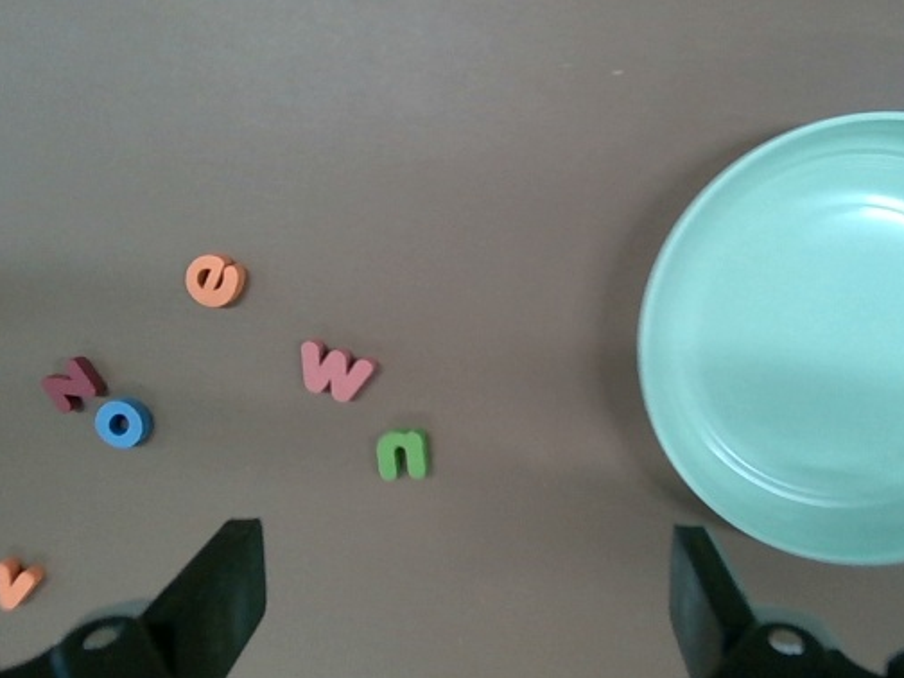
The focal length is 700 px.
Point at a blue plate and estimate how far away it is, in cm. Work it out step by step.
Position in the image: (863, 330)
Opposite edges: (863, 115), (863, 562)
Span in pixels = 562 - 115 = 447 px
Physical span: about 19.9 cm
Depth = focal length * physical span / span in pixels = 700 * 19.9 / 447 = 31.2 cm
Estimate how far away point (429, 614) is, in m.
0.357
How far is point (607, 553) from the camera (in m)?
0.345
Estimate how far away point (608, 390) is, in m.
0.335
